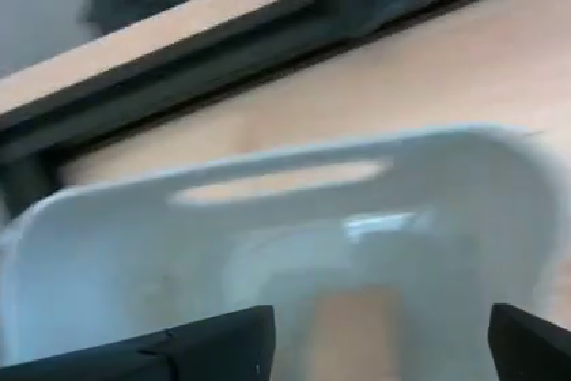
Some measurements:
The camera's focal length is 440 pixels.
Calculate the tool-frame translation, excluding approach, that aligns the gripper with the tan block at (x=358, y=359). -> Left by 0.004 meters, then down by 0.047 meters
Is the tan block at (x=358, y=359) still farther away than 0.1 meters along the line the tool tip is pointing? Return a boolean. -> False
